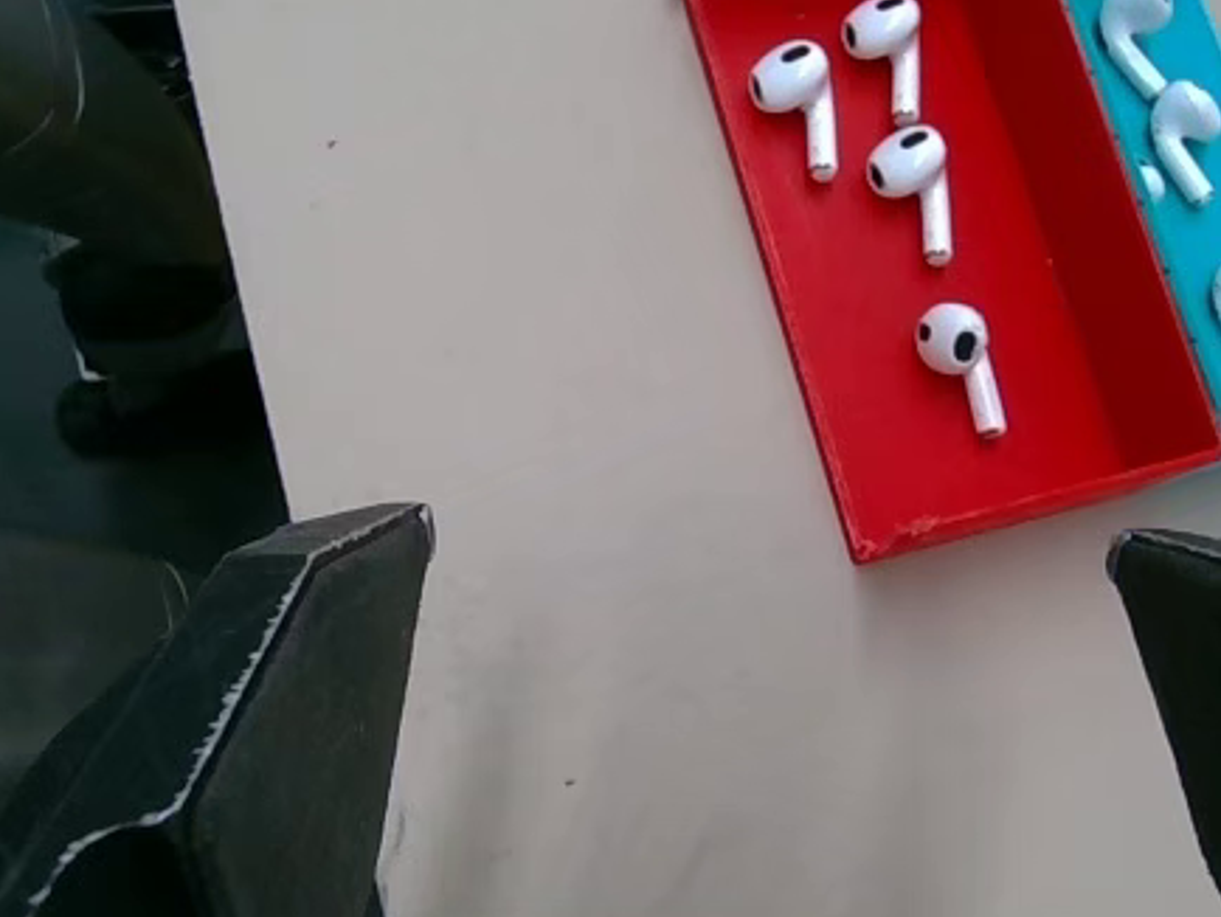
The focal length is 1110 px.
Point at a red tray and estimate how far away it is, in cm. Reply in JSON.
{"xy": [1112, 414], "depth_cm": 24.8}
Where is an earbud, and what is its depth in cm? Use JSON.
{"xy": [786, 82], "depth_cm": 24.0}
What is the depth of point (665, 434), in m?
0.225
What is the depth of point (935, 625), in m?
0.227
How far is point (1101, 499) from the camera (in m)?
0.230
